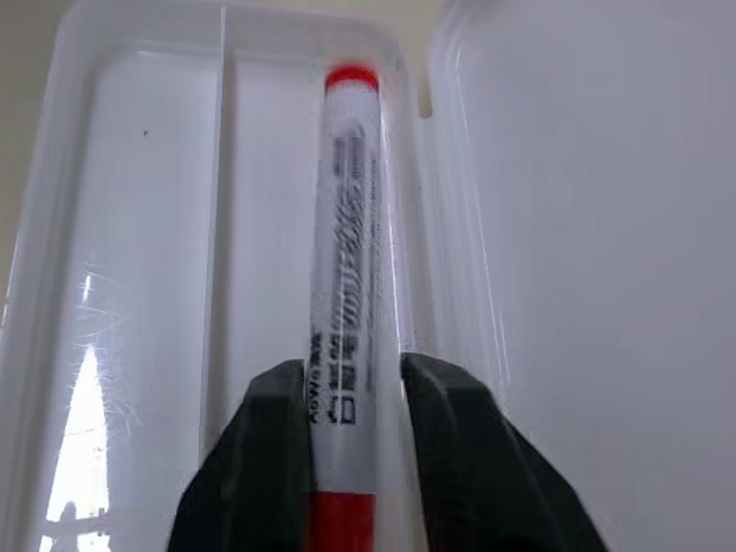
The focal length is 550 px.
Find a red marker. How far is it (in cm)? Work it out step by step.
Position in the image: (345, 266)
Edges: (310, 356), (374, 357)
Size in the image = √((374 − 310)² + (357 − 356)²) = 64 px
Real size ≈ 1.2 cm
Depth = focal length × real size / size in the image = 550 × 1.2 / 64 = 10.3 cm
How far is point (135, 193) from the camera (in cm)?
12.7
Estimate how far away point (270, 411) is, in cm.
7.9
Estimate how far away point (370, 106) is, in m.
0.117
